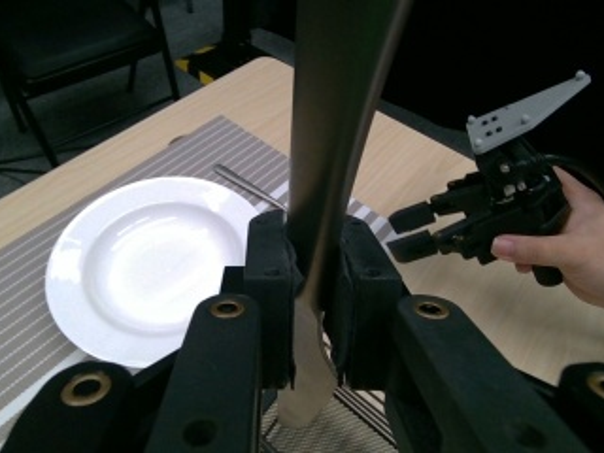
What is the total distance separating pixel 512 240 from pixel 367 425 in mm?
188

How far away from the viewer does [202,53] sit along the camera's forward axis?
1617 millimetres

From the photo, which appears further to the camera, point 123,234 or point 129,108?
point 129,108

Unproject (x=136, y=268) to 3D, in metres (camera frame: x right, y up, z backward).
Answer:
(-0.164, -0.042, -0.396)

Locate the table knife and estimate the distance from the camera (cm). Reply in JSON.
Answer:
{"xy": [325, 180], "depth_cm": 7.5}

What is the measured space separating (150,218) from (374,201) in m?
0.261

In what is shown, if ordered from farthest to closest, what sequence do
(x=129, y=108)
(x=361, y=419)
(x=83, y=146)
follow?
(x=129, y=108), (x=83, y=146), (x=361, y=419)

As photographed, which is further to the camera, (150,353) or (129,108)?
(129,108)

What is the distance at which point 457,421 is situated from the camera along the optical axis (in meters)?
0.054

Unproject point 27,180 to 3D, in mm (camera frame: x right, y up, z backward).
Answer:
(-884, 149, -1249)

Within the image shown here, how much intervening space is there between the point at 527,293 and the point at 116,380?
468mm

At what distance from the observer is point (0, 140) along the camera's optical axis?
134.1 cm

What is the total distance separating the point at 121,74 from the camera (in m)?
1.621

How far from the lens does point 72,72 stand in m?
0.990

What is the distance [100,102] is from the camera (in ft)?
4.910

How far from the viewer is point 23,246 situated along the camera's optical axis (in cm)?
40.6

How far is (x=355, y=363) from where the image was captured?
0.274ft

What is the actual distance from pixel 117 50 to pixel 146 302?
910 millimetres
